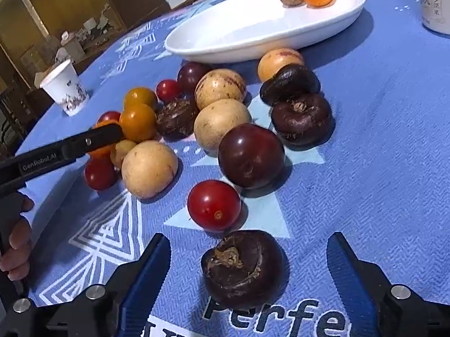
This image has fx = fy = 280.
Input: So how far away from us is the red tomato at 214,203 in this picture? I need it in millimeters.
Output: 147 millimeters from the camera.
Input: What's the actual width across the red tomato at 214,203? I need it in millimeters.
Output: Roughly 30 millimeters.
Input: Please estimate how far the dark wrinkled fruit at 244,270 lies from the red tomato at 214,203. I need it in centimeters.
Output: Best guess: 4.3 centimeters.
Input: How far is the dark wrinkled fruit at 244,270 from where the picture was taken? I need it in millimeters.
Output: It's about 118 millimeters away.
